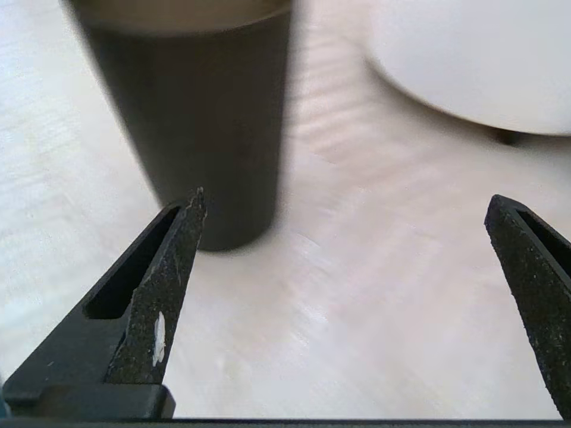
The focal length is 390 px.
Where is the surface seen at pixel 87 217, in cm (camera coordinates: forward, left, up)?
(22.6, 11.2, -0.2)

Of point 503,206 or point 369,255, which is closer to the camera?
point 503,206

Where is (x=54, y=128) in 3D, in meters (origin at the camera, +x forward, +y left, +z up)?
(0.284, 0.163, 0.061)

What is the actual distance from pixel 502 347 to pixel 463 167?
0.416 feet

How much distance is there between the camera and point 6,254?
20.8cm

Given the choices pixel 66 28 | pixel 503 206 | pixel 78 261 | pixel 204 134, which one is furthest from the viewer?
pixel 66 28

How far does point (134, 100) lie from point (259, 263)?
9.9 centimetres

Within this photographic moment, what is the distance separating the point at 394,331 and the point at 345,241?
56mm

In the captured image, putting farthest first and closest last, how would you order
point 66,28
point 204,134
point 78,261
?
point 66,28
point 78,261
point 204,134

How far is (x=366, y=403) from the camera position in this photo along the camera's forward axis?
15.8 cm

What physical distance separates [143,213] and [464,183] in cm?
20.0

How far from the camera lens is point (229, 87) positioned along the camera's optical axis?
13.7cm

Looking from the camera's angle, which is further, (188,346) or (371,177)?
(371,177)

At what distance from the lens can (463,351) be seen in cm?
17.2

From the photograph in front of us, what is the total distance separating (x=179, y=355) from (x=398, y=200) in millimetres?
149

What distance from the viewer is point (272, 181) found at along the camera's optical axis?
0.190m

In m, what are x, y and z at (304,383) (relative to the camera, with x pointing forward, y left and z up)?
(0.164, -0.008, -0.073)

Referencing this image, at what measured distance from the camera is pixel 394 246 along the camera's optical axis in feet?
0.693

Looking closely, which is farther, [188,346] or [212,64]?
[188,346]

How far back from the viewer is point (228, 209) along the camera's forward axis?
0.188 metres

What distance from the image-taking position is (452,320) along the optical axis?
0.182 meters

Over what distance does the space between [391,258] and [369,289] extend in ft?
0.079

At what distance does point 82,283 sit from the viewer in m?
0.197
